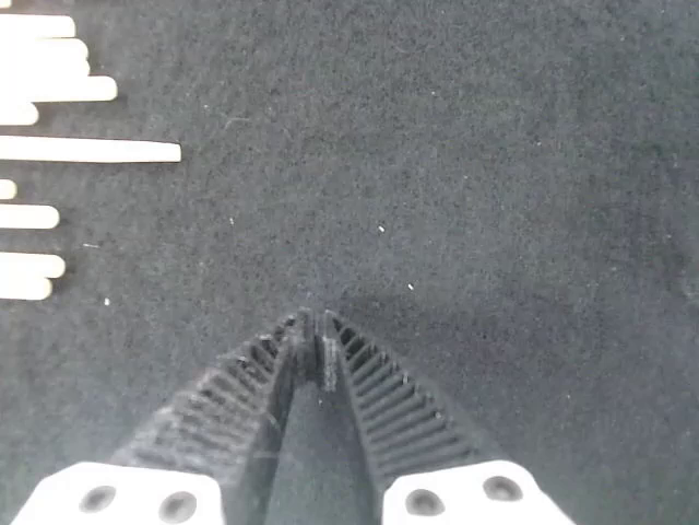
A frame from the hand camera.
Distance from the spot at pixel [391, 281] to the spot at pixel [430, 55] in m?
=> About 0.067 metres apart.
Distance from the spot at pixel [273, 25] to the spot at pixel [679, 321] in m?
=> About 0.148 metres apart.
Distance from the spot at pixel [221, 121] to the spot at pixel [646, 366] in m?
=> About 0.143 metres apart.
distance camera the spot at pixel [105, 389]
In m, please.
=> Its depth is about 0.134 metres.
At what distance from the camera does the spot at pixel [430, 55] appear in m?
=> Depth: 0.145 metres.
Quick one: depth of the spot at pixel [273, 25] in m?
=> Maybe 0.142 metres.
